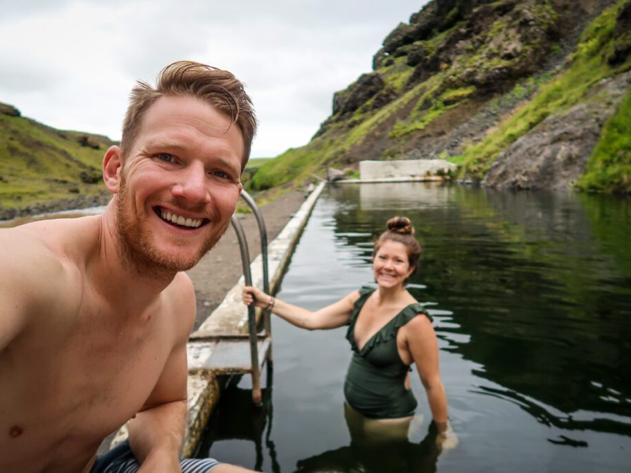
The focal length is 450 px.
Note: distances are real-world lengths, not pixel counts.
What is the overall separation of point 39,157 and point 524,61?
219 feet

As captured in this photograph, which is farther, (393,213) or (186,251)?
(393,213)

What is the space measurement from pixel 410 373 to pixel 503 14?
61072mm

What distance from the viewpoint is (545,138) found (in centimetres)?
2421

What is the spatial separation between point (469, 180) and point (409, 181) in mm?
6723

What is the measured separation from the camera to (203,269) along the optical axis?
321 inches

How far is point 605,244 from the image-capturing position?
31.7 feet

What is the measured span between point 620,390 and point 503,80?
50.0 metres

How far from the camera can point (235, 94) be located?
177cm

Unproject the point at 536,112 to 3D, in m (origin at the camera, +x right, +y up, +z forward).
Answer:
(14.54, 8.16, 29.75)

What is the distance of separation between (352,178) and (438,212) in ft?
98.2

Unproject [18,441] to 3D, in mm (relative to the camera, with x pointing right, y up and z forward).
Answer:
(-890, -614, 1369)

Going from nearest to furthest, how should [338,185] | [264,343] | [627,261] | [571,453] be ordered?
[571,453], [264,343], [627,261], [338,185]

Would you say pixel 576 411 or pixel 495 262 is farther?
pixel 495 262

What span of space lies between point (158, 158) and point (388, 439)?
9.63 feet

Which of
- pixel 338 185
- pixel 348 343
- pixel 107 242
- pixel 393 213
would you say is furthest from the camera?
pixel 338 185

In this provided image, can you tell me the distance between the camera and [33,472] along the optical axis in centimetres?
149

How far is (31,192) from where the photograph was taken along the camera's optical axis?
4868cm

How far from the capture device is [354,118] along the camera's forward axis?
75752mm

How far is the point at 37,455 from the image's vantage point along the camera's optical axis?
4.79ft

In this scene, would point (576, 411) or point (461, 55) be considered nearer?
point (576, 411)

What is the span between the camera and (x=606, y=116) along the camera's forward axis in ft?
71.9

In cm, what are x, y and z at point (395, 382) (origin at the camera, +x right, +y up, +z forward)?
(62, -112, 347)
